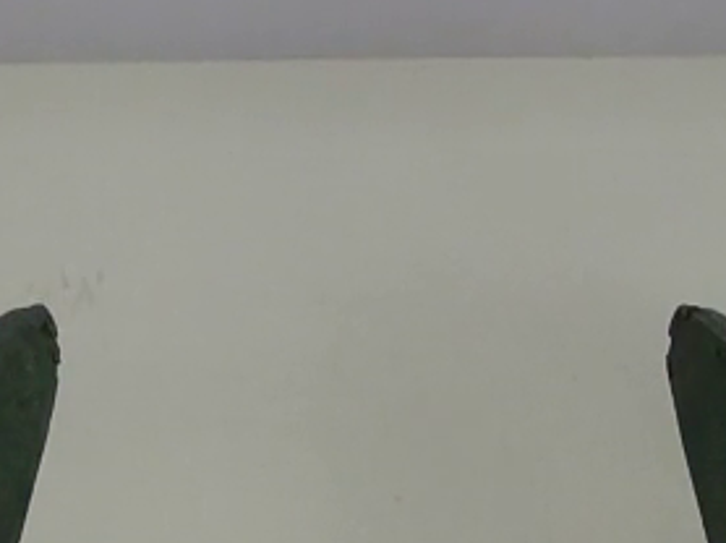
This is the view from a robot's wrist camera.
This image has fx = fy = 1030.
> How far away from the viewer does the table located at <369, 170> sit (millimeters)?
715 millimeters
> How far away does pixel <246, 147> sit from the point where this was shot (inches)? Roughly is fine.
28 inches
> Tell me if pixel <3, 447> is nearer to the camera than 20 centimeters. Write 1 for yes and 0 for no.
1
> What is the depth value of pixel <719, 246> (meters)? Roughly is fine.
0.71 meters
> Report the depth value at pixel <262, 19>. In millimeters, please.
767 millimeters
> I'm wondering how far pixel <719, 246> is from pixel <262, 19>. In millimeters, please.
372 millimeters
